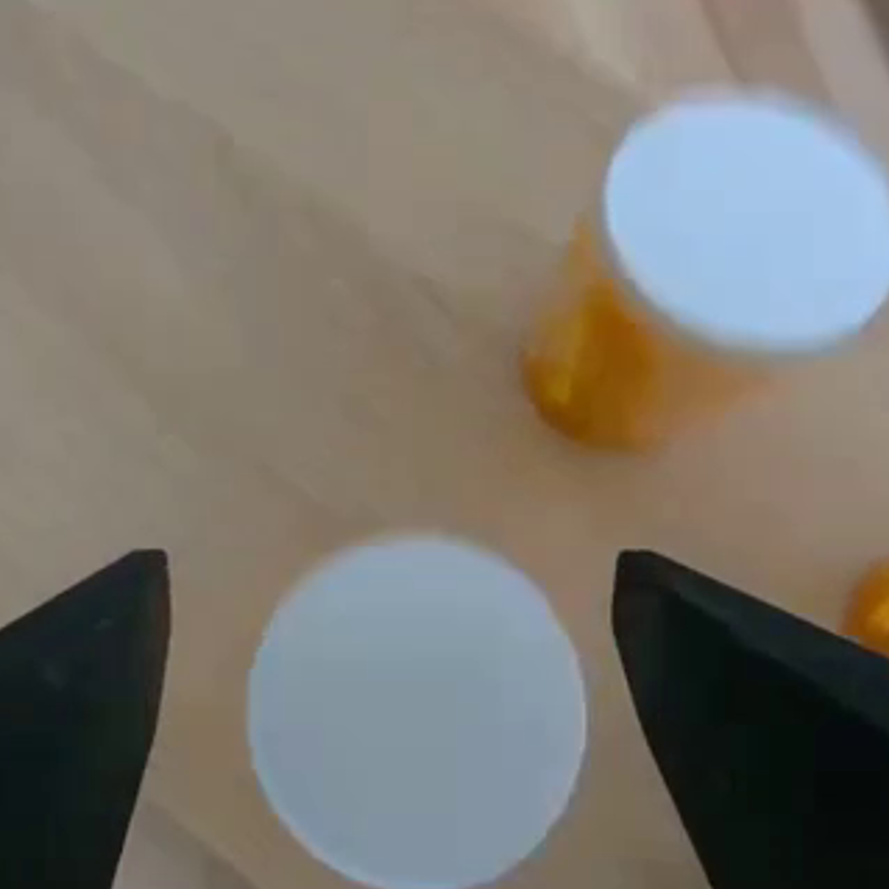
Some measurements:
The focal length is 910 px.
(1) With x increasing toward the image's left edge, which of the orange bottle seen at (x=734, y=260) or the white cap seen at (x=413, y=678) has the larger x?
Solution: the white cap
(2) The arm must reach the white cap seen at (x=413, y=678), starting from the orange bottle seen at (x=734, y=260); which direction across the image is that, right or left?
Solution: left
